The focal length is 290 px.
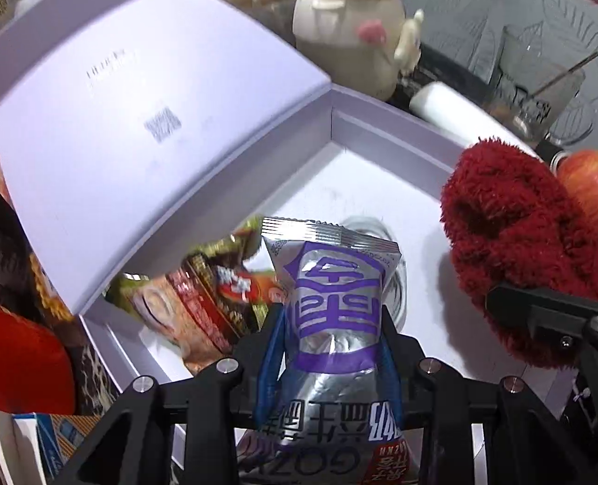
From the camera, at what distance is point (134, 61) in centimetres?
14.9

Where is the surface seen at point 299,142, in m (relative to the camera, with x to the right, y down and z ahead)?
(0.000, -0.070, 0.194)

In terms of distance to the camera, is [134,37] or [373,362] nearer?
[373,362]

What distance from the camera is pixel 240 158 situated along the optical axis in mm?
159

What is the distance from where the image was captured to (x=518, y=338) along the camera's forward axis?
91 millimetres

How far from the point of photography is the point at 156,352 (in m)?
0.16

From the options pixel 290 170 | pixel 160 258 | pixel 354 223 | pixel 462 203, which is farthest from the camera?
pixel 290 170

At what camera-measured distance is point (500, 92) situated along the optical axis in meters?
0.18

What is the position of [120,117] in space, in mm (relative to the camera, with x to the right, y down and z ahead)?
(-113, -76, 141)

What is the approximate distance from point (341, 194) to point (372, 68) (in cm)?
10.6

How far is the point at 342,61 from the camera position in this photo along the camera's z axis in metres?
0.19

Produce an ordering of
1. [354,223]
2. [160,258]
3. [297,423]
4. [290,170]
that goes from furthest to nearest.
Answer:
[290,170] → [354,223] → [160,258] → [297,423]

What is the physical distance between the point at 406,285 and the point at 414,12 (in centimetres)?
70.3

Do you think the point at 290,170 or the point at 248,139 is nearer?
the point at 248,139

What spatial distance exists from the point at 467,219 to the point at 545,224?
3.9 cm

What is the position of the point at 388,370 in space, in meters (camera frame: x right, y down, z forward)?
(0.026, 0.039, 0.077)

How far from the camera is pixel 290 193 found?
203mm

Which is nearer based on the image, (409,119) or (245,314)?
(245,314)

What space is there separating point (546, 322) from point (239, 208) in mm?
175

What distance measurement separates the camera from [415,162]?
18.0cm

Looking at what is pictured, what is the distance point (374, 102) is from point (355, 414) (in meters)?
0.18

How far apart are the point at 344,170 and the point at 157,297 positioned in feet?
0.51

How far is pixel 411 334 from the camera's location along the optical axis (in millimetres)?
150
